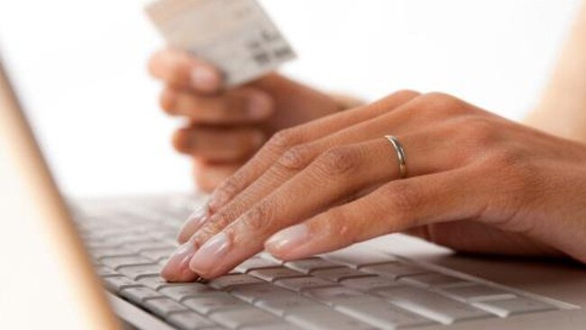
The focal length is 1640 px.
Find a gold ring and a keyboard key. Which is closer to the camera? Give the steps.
Gold ring: at (398, 155), depth: about 71.3 cm
Keyboard key: at (431, 305), depth: about 61.3 cm
Depths: 61.3 < 71.3
Answer: keyboard key
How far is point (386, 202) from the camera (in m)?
0.675
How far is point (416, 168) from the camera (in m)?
0.715
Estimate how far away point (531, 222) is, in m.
0.697
